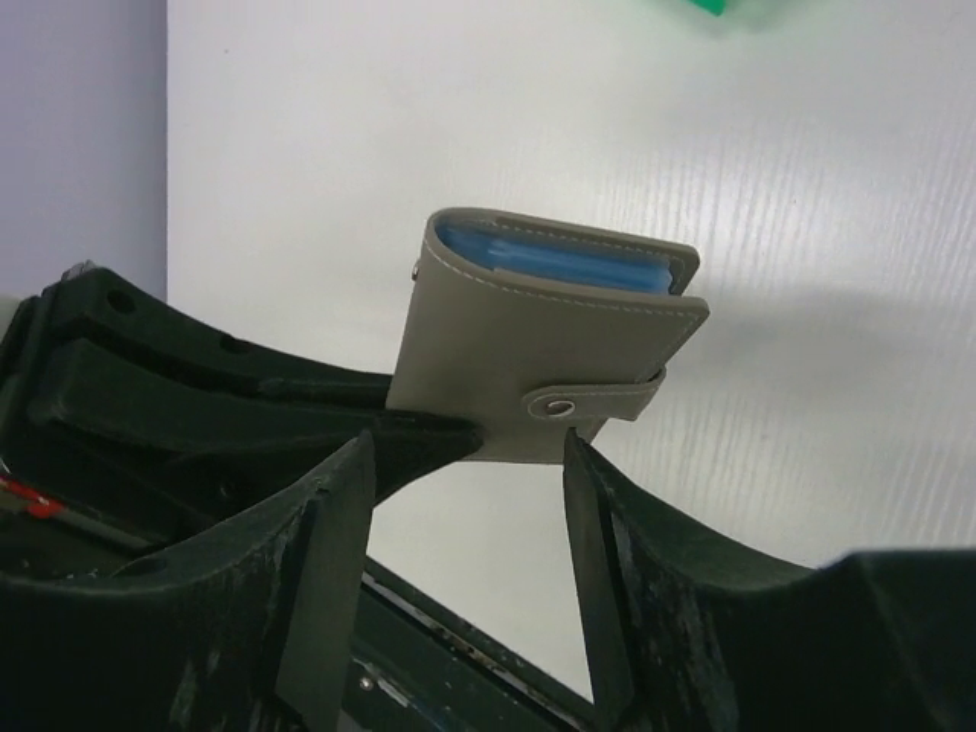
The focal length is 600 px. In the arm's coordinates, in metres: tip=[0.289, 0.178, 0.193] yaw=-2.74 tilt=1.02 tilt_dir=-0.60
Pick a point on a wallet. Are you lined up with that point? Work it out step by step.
Wallet: at (546, 327)
Where the gripper would land if lowered straight down: (595, 418)
Offset right in the image ≈ 0.009 m (as if seen from straight overhead; perspective puts the point's pixel left of the landing spot)
Offset up in the image ≈ 0.030 m
Image right, in the arm's axes = (cos(yaw), sin(yaw)) = (cos(-2.74), sin(-2.74)) = (-0.920, -0.391)
Image up, in the arm's axes = (-sin(yaw), cos(yaw)) = (0.391, -0.920)
Move = offset right · image right + offset up · image up = 0.009 · (-0.920, -0.391) + 0.030 · (0.391, -0.920) = (0.003, -0.031) m
Target = tip + move = (0.289, 0.178) + (0.003, -0.031) = (0.292, 0.147) m
Distance to move = √(0.003² + (-0.031)²) = 0.031 m
Lined up (within 0.02 m)? 0.031 ≥ 0.02, so no
